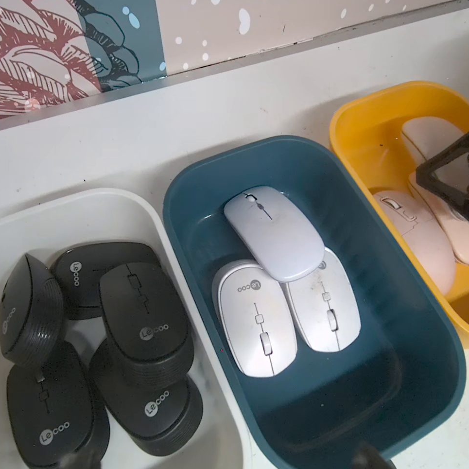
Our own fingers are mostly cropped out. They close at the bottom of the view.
(1) How should the jaws travel relative to themselves to get to the blue bin at x=265, y=143? Give it in meters. Format: JSON Use signs: + is left and up and forward.
Solution: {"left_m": -0.037, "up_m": 0.053, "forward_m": 0.251}
